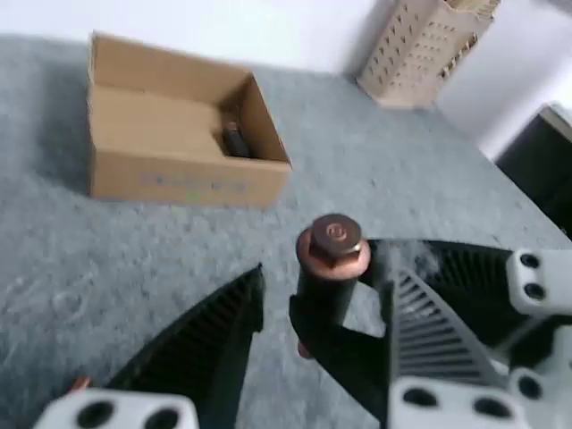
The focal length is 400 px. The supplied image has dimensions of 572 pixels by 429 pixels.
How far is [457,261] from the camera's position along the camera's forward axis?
0.437 ft

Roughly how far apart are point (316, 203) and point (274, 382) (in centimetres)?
18.4

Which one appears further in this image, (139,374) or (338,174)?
(338,174)

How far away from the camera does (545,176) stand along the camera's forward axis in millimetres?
941

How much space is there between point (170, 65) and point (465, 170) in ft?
1.368

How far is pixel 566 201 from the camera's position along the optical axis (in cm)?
91.2

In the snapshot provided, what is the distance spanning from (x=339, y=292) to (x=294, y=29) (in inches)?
19.42

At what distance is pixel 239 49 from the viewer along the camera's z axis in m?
0.518

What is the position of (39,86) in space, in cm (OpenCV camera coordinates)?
(-21.2, -11.0, 34.8)

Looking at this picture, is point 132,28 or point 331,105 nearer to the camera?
point 132,28

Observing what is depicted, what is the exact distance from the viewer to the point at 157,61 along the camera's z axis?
1.264 ft

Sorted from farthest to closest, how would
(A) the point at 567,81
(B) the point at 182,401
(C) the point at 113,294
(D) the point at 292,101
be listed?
(A) the point at 567,81 → (D) the point at 292,101 → (C) the point at 113,294 → (B) the point at 182,401

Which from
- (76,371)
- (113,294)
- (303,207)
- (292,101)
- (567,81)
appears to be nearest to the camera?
(76,371)

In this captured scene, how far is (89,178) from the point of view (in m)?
0.278

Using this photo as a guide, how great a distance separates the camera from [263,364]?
0.259 metres

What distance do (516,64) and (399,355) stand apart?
2.657 ft

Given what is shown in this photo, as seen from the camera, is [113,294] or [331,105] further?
[331,105]

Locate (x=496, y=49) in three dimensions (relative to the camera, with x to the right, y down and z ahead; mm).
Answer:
(350, -273, 673)

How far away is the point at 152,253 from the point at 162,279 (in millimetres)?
22

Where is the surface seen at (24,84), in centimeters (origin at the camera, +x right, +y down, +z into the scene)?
(-22.1, -10.9, 34.1)

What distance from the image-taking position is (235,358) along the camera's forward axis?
0.097 meters

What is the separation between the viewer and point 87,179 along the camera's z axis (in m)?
0.301

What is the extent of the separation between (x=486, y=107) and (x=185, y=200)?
70.5 centimetres
